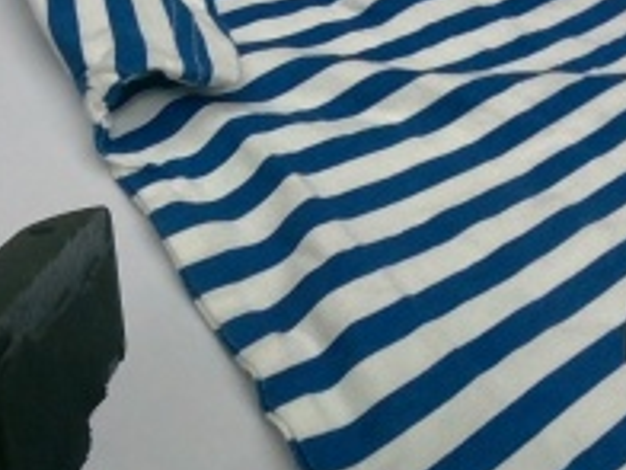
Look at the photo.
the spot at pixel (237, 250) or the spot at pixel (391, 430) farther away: The spot at pixel (237, 250).
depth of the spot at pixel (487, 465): 156 mm.
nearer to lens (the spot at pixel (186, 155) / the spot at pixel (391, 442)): The spot at pixel (391, 442).
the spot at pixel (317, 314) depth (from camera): 174 mm.
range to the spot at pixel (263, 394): 159 mm.
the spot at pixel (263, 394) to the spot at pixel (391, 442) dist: 31 mm.
